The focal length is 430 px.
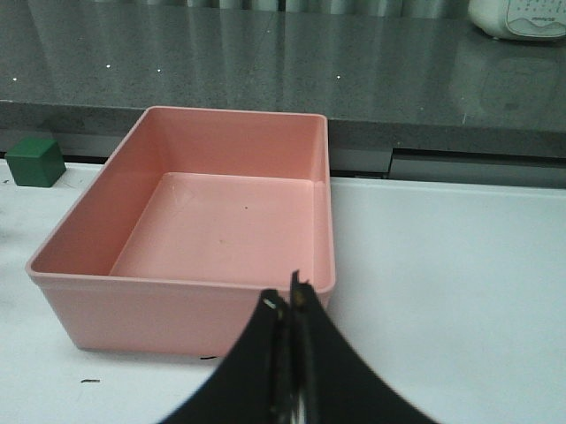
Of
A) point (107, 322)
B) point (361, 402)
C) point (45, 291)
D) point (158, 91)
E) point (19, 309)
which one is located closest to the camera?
point (361, 402)

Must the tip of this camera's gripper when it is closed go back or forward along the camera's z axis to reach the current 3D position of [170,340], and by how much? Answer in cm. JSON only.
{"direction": "forward", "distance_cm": 26.2}

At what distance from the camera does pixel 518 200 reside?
60.7 centimetres

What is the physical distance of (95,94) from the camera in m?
0.631

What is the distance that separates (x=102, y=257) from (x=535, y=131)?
1.828 ft

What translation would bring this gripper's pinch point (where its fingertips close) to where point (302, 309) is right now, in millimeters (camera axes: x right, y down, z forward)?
(2, -8, -18)

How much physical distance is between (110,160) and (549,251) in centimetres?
51.6

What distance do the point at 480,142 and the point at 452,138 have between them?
0.126 feet

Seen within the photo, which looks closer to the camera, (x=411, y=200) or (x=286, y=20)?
(x=411, y=200)

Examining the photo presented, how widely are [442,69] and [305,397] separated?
0.799 metres

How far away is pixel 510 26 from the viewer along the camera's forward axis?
34.64 inches

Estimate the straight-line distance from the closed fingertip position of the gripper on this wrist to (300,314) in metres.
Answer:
0.021

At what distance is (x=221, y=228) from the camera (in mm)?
536

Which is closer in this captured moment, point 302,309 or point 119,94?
point 302,309

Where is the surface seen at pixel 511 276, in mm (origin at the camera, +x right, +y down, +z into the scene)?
(257, 83, 487)

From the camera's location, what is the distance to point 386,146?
613mm

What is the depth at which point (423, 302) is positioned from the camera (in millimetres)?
453

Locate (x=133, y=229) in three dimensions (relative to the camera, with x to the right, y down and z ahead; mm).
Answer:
(-177, 33, 525)

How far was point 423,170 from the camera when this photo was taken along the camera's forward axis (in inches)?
25.15

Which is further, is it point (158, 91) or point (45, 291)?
point (158, 91)

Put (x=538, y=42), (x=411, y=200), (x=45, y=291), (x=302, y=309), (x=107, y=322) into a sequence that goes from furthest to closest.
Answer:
(x=538, y=42) > (x=411, y=200) > (x=107, y=322) > (x=45, y=291) > (x=302, y=309)

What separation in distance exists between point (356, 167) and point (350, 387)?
1.941 ft

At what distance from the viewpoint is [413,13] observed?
1109 mm

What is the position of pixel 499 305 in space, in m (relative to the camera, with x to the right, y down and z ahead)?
(0.226, 0.107, 0.453)

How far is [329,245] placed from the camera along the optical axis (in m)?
0.368

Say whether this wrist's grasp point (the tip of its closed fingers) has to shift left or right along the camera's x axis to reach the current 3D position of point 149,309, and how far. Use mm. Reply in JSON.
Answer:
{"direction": "left", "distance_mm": 109}

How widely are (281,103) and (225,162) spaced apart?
0.118m
